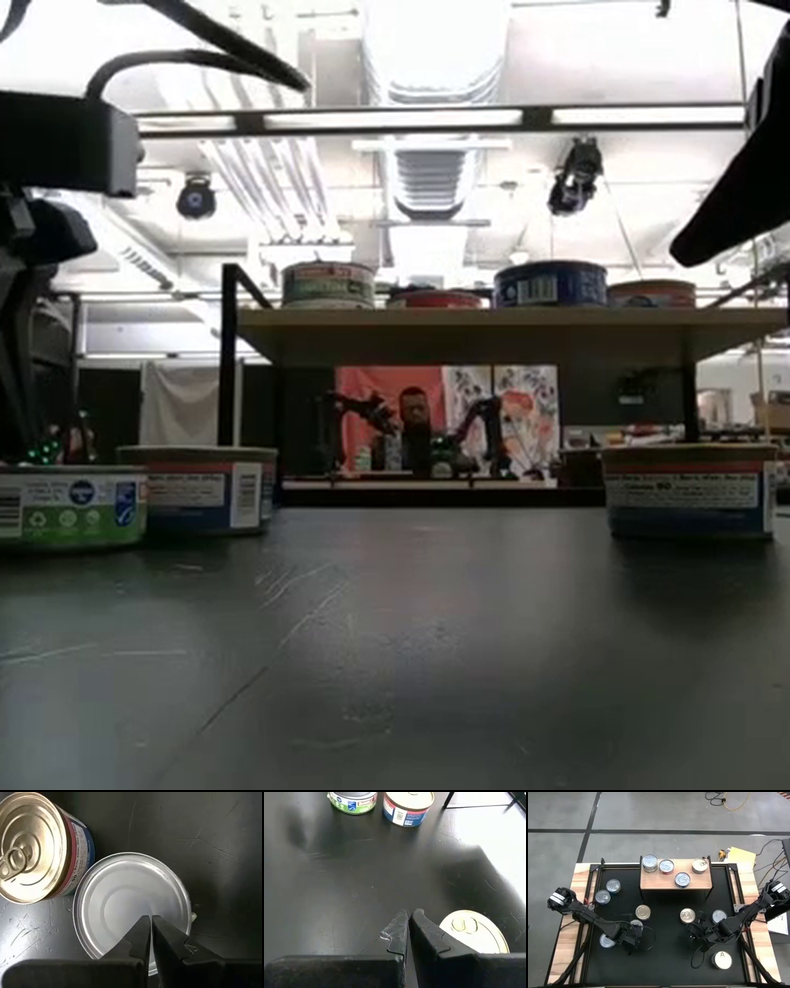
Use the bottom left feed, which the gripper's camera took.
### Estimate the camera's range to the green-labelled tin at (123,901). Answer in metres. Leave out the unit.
0.123

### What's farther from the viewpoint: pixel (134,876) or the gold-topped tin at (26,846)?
gold-topped tin at (26,846)

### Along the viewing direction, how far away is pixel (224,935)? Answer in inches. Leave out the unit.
5.2

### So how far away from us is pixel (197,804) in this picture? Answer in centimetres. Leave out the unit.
13.3

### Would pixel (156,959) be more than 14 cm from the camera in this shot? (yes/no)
No

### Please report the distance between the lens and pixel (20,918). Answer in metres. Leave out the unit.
0.201

